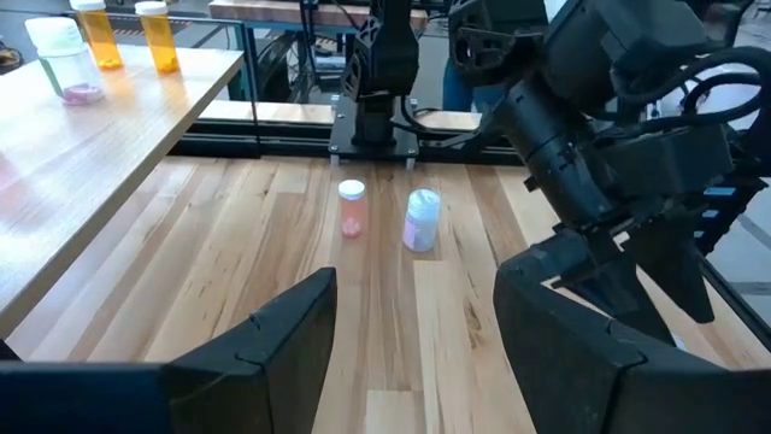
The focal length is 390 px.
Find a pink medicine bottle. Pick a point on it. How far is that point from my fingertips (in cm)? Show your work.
Where the fingertips would meet: at (424, 288), depth ≈ 11.0 cm
Pink medicine bottle: at (352, 188), depth ≈ 40.1 cm
Ahead = object depth - fingertip depth = 40.1 - 11.0 = 29.1 cm
Right of the fingertips ≈ -4.7 cm
Down from the fingertips ≈ -5.2 cm
Total distance = sqrt(ahead^2 + right^2 + down^2) = sqrt(29.1^2 + (-4.7)^2 + (-5.2)^2) = 29.9 cm
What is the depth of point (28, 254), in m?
0.190
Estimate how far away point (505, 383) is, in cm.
30.7
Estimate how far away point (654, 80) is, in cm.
21.0
